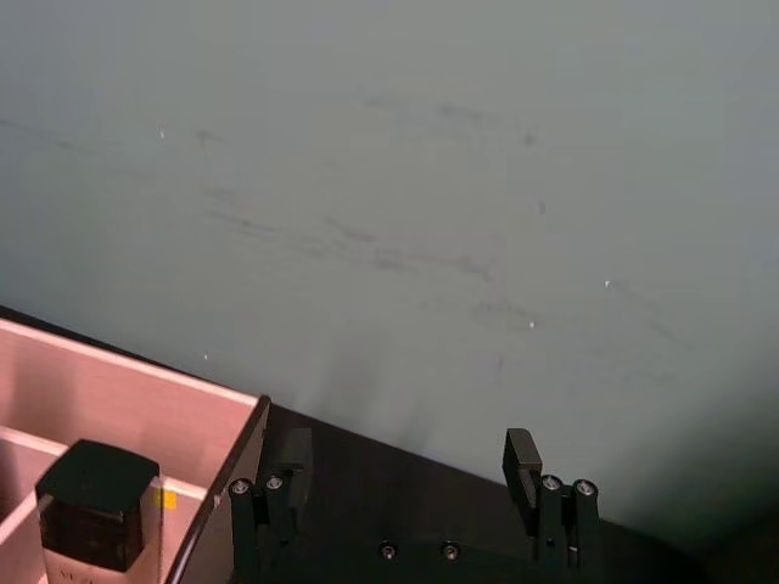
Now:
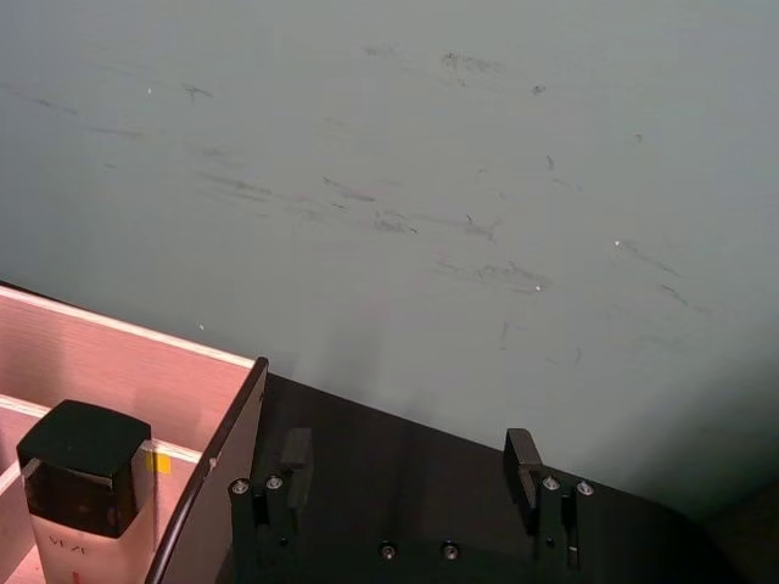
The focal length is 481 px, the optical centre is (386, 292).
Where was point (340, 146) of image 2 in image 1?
[341, 189]
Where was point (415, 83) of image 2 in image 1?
[413, 132]
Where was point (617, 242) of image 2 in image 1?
[607, 283]
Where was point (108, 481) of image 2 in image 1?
[119, 518]
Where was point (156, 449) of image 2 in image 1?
[163, 486]
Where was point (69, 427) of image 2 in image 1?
[84, 466]
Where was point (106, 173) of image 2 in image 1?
[117, 210]
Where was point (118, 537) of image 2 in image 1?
[125, 571]
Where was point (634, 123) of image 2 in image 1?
[620, 172]
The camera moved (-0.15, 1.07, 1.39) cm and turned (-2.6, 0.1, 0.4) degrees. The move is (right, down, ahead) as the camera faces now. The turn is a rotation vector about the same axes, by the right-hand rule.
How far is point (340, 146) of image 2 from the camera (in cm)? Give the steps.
Same point in image 1: (341, 189)
Lens distortion: small
With the camera's turn undone = (341, 189) rotated by (2.6, -0.1, -0.4) degrees = (339, 166)
Disparity in y = 166 - 146 = 20 px
Pixels from centre = 166 - 292 = -126 px
Depth = (focal length × move down - pixels from centre × move ahead) / disparity = (481 × 1.07 - (-126) × 1.39) / 20 = (514.67 - (-175.14)) / 20 = 689.81 / 20 = 34.5 cm
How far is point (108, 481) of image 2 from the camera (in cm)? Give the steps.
Same point in image 1: (119, 518)
Lens distortion: small
With the camera's turn undone = (119, 518) rotated by (2.6, -0.1, -0.4) degrees = (125, 494)
Disparity in x = 125 - 108 = 17 px
Pixels from centre = 125 - 386 = -261 px
Depth = (focal length × move right - pixels from centre × move ahead) / disparity = (481 × (-0.15) - (-261) × 1.39) / 17 = (-72.15 - (-362.79)) / 17 = 290.64 / 17 = 17.1 cm
